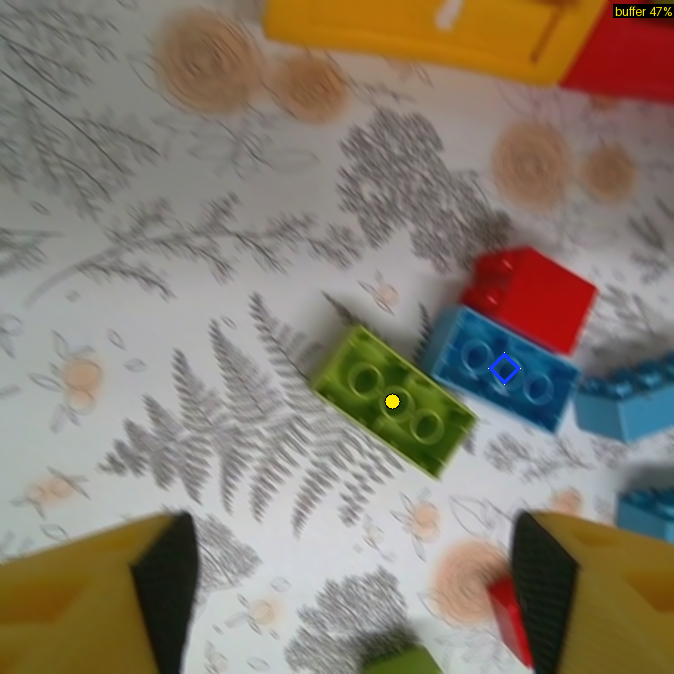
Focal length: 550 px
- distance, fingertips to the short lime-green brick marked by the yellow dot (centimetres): 13.0
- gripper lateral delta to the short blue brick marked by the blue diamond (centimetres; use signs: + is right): 6.6
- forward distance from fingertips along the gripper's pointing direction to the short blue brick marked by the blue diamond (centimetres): 13.5
